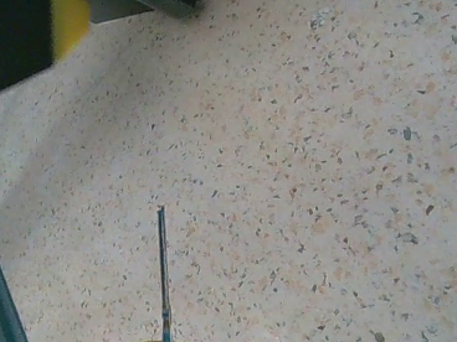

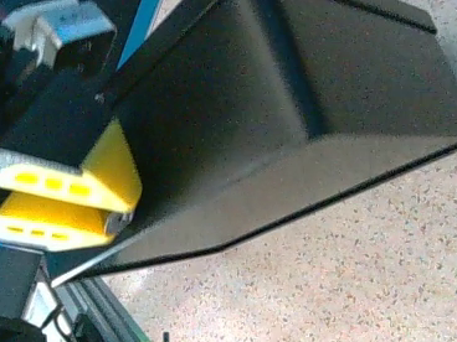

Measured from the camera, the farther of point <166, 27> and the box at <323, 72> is point <166, 27>.
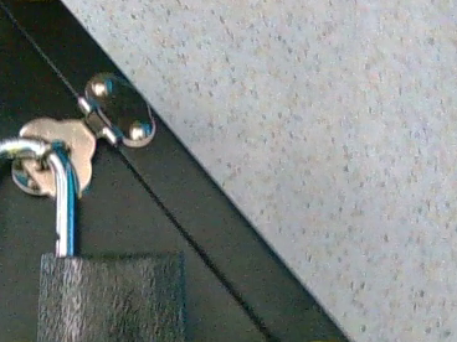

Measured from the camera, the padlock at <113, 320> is 9.5 centimeters away.
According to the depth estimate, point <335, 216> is 32.3 centimeters from the camera.
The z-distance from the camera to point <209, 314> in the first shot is 23.4 centimeters.
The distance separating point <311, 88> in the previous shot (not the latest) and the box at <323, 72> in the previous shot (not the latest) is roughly 1.5 centimeters.
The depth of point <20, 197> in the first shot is 41.1 centimeters.
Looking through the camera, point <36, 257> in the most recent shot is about 11.0 centimeters away.
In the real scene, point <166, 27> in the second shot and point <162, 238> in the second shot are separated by 11.7 centimeters, point to point.
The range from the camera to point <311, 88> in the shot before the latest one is 18.9 centimeters.
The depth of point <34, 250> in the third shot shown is 11.0 centimeters.
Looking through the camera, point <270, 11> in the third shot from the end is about 25.1 centimeters away.
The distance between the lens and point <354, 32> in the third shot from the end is 21.5 centimeters.
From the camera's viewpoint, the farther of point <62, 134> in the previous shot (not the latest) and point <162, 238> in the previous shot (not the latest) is point <162, 238> in the previous shot (not the latest).
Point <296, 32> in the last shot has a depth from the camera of 36.7 centimeters.
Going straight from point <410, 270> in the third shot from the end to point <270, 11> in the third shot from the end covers 14.3 centimeters.
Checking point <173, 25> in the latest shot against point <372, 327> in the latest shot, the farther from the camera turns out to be point <173, 25> in the latest shot.
